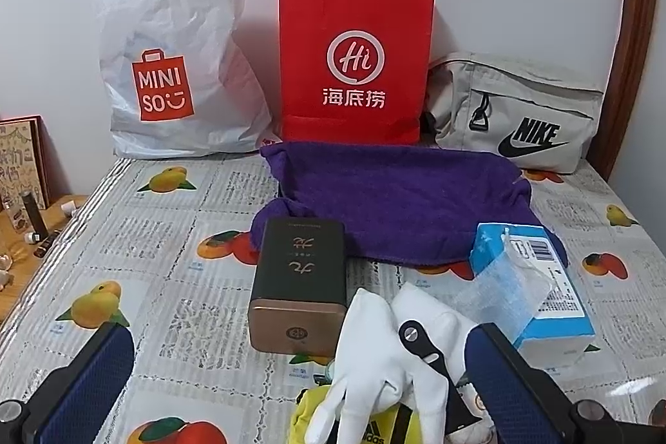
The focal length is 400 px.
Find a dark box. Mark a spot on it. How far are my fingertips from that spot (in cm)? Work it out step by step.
Where the fingertips would meet: pixel (299, 315), depth ≈ 13.1 cm
Dark box: pixel (301, 281), depth ≈ 32.8 cm
Ahead = object depth − fingertip depth = 32.8 − 13.1 = 19.7 cm
Right of the fingertips ≈ 0.1 cm
Down from the fingertips ≈ 2.3 cm
Total distance = √(ahead² + right² + down²) = √(19.7² + 0.1² + 2.3²) = 19.8 cm
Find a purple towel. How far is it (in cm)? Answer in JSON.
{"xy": [404, 204], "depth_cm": 51.7}
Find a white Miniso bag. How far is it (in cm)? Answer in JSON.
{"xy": [172, 62], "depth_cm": 48.5}
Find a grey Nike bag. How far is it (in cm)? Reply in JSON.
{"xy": [520, 114], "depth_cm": 56.8}
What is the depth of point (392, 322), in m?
0.279
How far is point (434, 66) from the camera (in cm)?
62.1
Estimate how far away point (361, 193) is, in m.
0.537
